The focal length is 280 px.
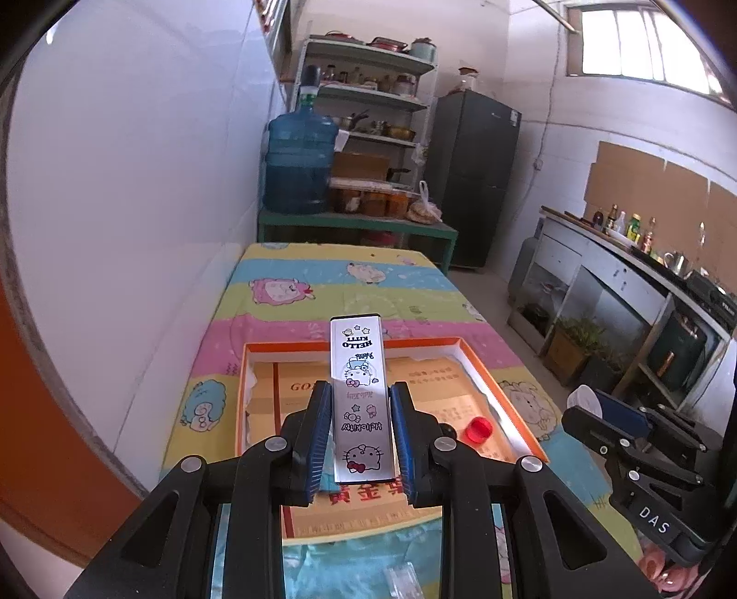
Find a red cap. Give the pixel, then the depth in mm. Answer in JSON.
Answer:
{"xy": [478, 430], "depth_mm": 289}

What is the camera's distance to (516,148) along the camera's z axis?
1.926m

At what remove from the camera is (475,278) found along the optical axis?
2.199 m

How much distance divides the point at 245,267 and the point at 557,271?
4.753 feet

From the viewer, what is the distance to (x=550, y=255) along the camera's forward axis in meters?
1.271

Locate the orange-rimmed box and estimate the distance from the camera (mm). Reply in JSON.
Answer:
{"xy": [307, 376], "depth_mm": 338}

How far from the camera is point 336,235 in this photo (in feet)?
4.763

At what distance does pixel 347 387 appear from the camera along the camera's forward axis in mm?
122

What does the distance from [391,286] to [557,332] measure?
1133 mm

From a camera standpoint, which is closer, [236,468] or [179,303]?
[236,468]

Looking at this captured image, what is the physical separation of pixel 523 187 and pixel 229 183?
7.662 ft

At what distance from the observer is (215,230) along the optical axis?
425 millimetres

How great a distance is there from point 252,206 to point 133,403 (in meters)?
0.781

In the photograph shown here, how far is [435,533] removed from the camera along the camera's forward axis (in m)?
0.192

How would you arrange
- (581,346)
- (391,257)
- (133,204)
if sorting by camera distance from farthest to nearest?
(581,346), (391,257), (133,204)

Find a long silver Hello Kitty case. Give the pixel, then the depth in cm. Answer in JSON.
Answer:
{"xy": [362, 392], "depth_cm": 12.1}

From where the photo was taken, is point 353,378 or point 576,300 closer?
point 353,378

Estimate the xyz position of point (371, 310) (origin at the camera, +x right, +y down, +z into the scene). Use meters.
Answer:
(0.015, -0.010, 0.501)

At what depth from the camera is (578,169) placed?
139.9cm

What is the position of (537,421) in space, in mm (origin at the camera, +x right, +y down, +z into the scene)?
(239, 146, 319)
